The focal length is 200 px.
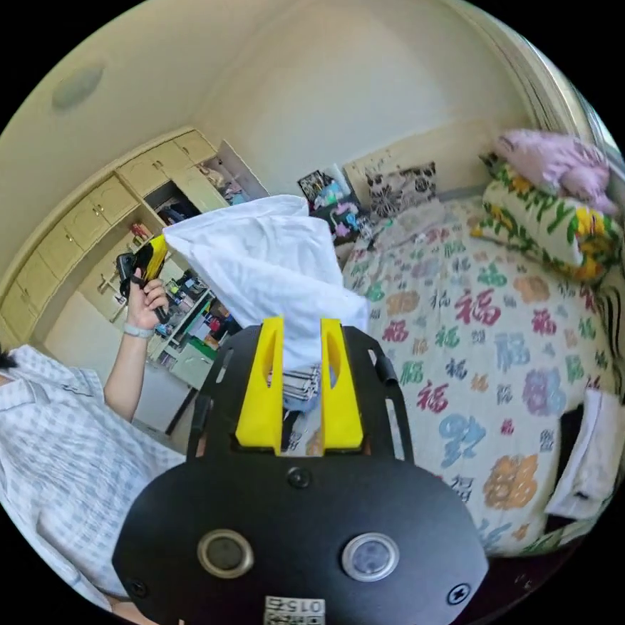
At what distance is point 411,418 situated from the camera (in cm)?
50.8

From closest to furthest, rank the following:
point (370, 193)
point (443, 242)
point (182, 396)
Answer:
point (443, 242) < point (370, 193) < point (182, 396)

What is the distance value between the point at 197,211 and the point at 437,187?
246.2 cm

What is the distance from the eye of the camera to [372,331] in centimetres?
85.5

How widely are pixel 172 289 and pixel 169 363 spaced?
0.859 meters

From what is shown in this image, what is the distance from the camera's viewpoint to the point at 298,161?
69.28 inches

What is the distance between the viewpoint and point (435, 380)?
546mm

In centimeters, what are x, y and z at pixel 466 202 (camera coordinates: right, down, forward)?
(111.5, -80.2, 107.9)

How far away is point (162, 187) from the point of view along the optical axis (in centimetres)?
155.5

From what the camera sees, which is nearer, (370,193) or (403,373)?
(403,373)

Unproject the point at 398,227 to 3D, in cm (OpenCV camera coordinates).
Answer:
(61.4, -60.5, 128.8)

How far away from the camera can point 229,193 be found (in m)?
2.248

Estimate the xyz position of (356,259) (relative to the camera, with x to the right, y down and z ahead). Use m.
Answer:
(0.316, -0.378, 1.389)

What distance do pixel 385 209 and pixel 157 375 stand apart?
10.062 feet

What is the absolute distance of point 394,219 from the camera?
1365mm

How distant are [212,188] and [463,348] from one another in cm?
270.4

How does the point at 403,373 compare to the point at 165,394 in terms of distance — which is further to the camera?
the point at 165,394

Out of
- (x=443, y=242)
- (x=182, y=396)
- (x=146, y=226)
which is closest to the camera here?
(x=443, y=242)

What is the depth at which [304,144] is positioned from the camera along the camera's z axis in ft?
5.192

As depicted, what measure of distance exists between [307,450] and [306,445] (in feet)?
0.065

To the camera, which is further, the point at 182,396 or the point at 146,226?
the point at 182,396

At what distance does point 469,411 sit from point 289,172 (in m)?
2.437

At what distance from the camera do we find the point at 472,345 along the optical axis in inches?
21.23
